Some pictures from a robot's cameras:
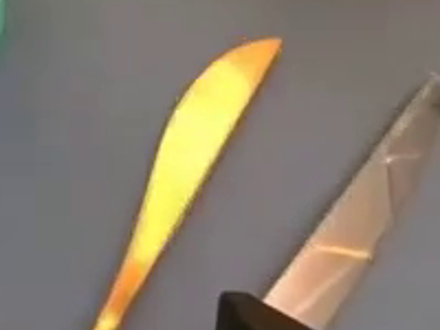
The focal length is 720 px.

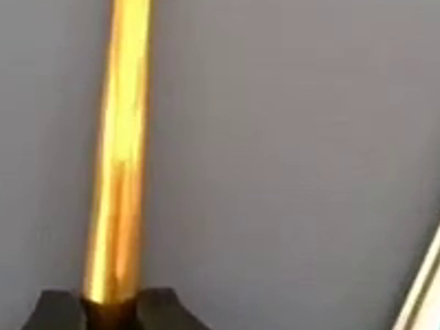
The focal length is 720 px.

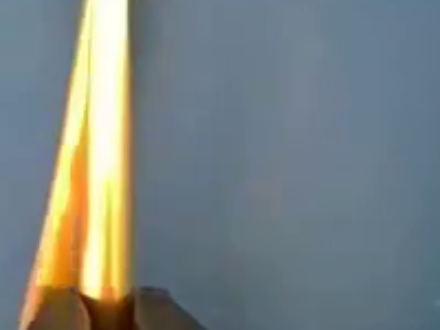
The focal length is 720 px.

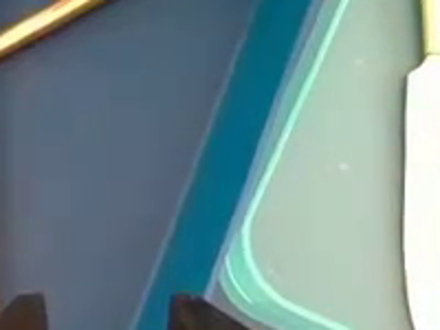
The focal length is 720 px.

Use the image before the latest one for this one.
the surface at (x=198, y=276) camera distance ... 122 millimetres
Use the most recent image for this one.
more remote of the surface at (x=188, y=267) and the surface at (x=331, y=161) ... the surface at (x=331, y=161)
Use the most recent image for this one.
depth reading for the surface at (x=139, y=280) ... 238 millimetres
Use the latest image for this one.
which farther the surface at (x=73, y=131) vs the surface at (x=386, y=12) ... the surface at (x=386, y=12)
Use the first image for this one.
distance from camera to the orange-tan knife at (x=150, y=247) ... 177 millimetres
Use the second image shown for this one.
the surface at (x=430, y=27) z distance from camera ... 106 millimetres
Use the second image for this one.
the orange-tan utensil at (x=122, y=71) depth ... 95 millimetres
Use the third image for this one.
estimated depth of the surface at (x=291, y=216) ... 126 millimetres
